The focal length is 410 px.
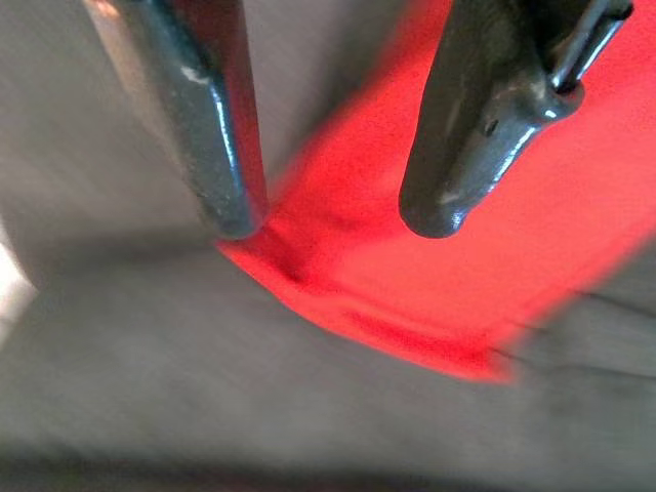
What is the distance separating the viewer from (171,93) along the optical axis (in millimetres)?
55

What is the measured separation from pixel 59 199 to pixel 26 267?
0.080 metres

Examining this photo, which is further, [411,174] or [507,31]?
[411,174]

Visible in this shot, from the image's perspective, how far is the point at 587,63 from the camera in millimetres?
54

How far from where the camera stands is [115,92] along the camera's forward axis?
304mm

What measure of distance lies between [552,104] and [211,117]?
4.8 centimetres

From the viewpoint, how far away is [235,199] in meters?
0.079

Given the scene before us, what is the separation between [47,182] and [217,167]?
0.389 m

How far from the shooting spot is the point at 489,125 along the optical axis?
60 millimetres

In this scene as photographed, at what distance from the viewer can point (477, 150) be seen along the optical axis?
0.210 ft

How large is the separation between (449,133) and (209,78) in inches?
1.54

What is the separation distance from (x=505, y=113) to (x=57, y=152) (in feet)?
1.276

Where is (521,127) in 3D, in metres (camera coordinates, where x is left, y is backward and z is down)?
(-0.027, -0.059, -0.017)

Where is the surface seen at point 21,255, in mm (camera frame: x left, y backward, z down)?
(317, -409, 13)

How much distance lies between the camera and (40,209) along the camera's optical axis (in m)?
0.396

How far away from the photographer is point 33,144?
1.100 feet

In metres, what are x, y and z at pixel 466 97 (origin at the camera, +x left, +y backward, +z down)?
(-0.021, -0.062, -0.022)

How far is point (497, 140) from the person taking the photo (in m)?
0.061
